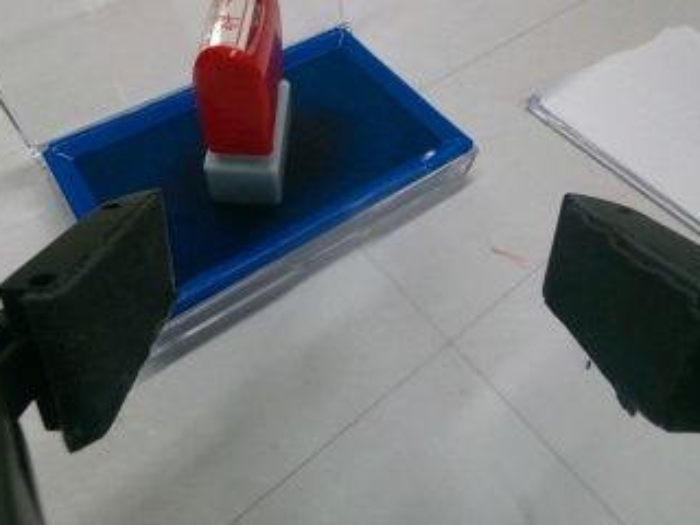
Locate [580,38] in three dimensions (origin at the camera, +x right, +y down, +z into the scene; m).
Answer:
(0.115, -0.112, 0.241)

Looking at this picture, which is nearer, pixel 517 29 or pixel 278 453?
pixel 278 453

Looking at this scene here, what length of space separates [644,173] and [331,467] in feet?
0.54

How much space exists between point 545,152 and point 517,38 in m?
0.08

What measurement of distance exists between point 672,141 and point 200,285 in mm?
199

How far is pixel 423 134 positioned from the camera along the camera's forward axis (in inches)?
7.09

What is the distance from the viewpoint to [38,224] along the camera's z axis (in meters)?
0.16

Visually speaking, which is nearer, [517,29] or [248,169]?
[248,169]

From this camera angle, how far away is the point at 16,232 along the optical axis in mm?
162

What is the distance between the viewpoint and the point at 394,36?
9.15 inches

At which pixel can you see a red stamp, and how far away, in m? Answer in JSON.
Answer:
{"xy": [239, 92], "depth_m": 0.127}

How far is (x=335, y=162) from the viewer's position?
0.17 metres

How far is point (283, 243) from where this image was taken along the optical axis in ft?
0.49

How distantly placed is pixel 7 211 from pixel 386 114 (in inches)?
5.70

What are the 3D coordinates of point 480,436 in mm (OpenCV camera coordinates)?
(38, 51, 140)

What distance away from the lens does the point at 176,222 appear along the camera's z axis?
15.3 cm

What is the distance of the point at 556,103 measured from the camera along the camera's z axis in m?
0.21

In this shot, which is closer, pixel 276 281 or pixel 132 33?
pixel 276 281
